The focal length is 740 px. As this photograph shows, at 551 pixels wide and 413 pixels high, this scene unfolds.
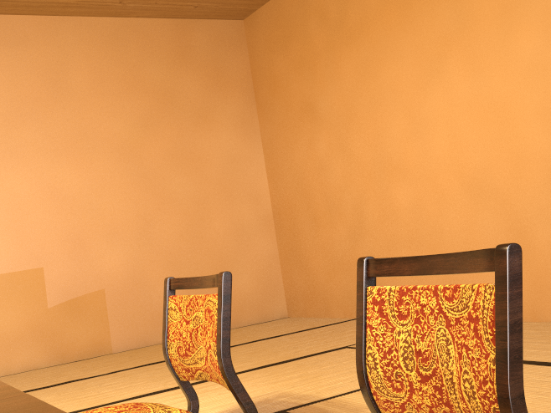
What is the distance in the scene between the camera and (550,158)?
3.73 metres

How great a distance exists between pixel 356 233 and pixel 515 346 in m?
3.97

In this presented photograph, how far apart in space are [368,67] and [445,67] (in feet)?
2.35

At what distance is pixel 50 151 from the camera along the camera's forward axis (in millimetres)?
5294

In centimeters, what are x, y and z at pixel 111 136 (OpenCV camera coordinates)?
(-122, -52, 553)

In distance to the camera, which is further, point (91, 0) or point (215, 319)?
point (91, 0)

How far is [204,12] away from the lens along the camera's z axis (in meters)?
5.89

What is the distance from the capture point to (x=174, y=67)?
5862 mm

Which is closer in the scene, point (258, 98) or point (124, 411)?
point (124, 411)

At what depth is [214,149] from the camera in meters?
5.95

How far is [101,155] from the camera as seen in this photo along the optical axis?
5.48 meters

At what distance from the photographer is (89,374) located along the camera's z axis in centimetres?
443

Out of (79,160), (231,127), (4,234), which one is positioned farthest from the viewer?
(231,127)

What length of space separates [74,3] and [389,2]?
7.28 ft

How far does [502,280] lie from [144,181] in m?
4.61

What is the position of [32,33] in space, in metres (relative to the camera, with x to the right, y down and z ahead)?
(-1.75, -1.25, 5.33)

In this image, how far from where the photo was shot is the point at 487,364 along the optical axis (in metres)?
1.26

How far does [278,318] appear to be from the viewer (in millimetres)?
6052

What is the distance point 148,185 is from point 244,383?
262 cm

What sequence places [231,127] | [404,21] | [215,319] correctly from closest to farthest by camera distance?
[215,319], [404,21], [231,127]

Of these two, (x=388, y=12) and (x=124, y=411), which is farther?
(x=388, y=12)

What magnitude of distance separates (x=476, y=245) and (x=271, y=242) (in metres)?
2.22

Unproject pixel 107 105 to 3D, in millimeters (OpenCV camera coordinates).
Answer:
(-1255, -753, 5548)
